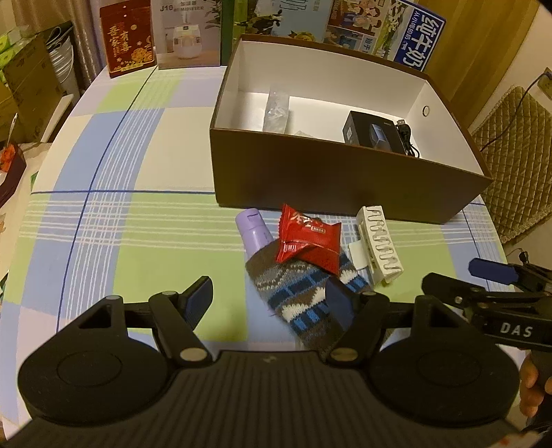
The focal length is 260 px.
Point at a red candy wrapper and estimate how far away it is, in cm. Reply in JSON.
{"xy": [309, 240], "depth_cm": 21.3}
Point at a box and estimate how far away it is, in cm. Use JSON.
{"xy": [261, 170], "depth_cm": 24.8}
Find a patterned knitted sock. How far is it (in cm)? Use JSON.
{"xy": [292, 286], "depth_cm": 22.1}
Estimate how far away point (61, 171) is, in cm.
30.1
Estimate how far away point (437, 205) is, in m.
0.288
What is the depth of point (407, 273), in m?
0.290
